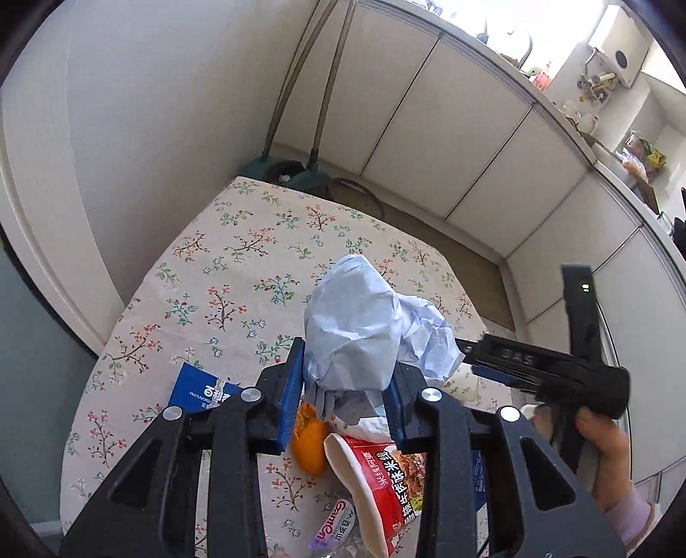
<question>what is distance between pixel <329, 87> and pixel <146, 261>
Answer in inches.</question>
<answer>Approx. 24.3 inches</answer>
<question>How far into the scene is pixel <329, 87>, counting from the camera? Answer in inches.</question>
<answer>Approx. 22.3 inches</answer>
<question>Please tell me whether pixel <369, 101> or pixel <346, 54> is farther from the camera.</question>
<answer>Pixel <369, 101></answer>
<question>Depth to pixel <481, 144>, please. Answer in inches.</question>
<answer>Approx. 30.1 inches</answer>
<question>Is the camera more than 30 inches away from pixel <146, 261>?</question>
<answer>No</answer>
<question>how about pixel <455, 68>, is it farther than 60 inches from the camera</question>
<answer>No</answer>
